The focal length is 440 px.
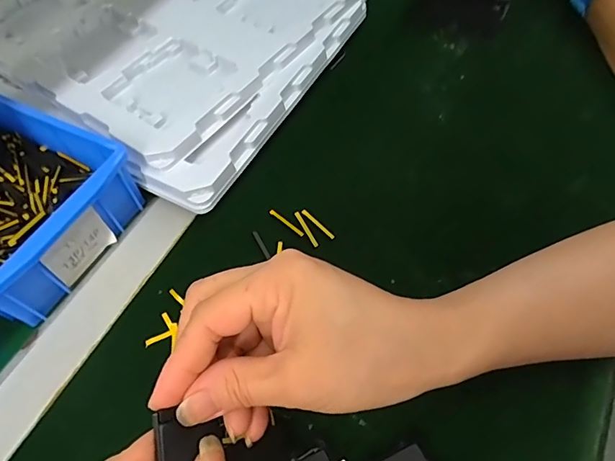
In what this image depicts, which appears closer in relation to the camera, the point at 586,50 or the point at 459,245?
the point at 459,245

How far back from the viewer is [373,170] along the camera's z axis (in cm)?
36.3

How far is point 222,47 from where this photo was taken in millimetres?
397

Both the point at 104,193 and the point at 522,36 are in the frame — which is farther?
the point at 522,36

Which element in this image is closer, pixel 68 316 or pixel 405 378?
pixel 405 378

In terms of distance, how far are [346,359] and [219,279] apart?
0.073 m

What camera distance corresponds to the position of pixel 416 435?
0.812 feet

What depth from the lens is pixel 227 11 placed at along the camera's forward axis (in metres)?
0.432

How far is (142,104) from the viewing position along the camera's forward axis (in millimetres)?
375

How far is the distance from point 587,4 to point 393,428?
0.457 meters

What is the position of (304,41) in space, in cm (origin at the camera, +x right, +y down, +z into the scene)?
(-0.3, -17.1, 39.9)

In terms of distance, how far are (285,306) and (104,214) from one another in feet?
0.672

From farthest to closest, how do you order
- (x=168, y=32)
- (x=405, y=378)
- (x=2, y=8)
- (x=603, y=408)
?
(x=2, y=8) → (x=168, y=32) → (x=603, y=408) → (x=405, y=378)

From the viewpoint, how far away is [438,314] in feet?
0.631

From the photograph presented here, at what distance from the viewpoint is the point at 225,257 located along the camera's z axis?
1.058ft

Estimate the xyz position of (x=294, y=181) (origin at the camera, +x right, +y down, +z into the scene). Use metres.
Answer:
(-0.011, -0.040, 0.357)

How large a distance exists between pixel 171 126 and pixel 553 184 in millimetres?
297

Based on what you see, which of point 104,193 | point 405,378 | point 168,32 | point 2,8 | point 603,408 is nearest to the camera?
point 405,378

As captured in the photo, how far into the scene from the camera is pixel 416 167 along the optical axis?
14.43 inches

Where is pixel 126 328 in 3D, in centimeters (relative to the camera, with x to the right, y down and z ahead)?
(-12.4, 6.8, 30.3)

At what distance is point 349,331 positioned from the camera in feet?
0.566

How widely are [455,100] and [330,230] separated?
18.9 centimetres

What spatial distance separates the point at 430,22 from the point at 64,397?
18.29 inches
